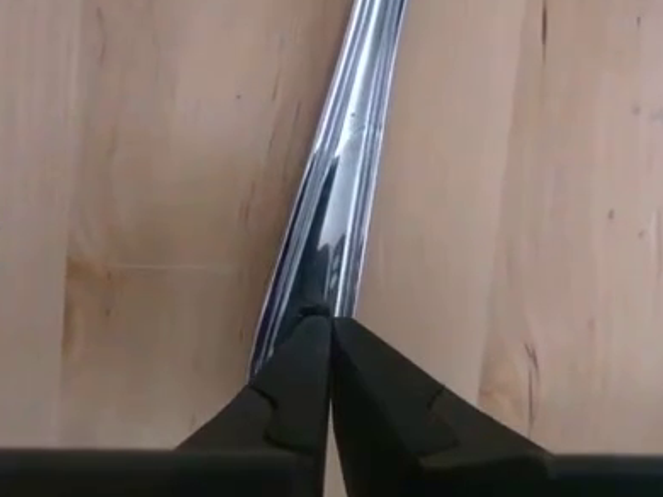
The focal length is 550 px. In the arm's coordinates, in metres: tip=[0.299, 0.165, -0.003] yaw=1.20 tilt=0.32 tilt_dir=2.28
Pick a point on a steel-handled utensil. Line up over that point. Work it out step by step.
Steel-handled utensil: at (320, 257)
Spot straight below the gripper: (327, 328)
Offset right in the image ≈ -0.003 m
Offset up in the image ≈ 0.015 m
Image right, in the arm's axes = (cos(yaw), sin(yaw)) = (cos(1.20), sin(1.20)) = (0.362, 0.932)
Image up, in the arm's axes = (-sin(yaw), cos(yaw)) = (-0.932, 0.362)
Move = offset right × image right + offset up × image up = -0.003 × (0.362, 0.932) + 0.015 × (-0.932, 0.362) = (-0.015, 0.003) m
Target = tip + move = (0.299, 0.165) + (-0.015, 0.003) = (0.284, 0.168) m
Length of the move = √((-0.015)² + 0.003²) = 0.015 m
Lined up to begin with (within 0.02 m)? 0.015 < 0.02, so yes
